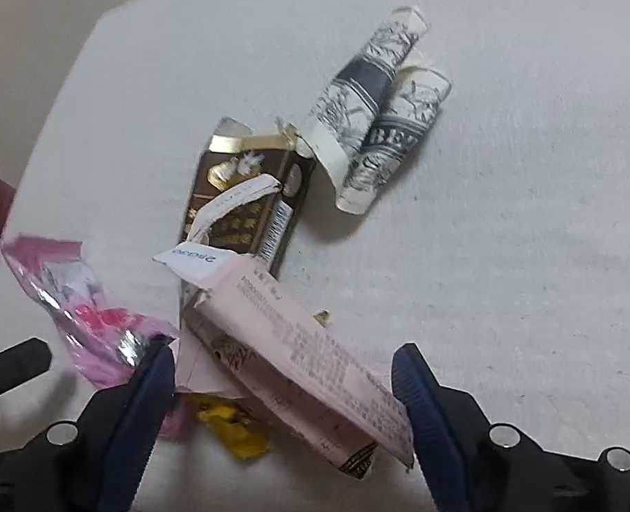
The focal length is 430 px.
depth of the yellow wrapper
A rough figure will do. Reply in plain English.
The z-distance from the camera to the yellow wrapper is 16cm.
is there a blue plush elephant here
No
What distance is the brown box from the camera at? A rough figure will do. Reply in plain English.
Relative to the camera, the brown box sits at a depth of 18cm.
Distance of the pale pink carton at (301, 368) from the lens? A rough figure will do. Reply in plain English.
The camera depth at the pale pink carton at (301, 368) is 9cm.
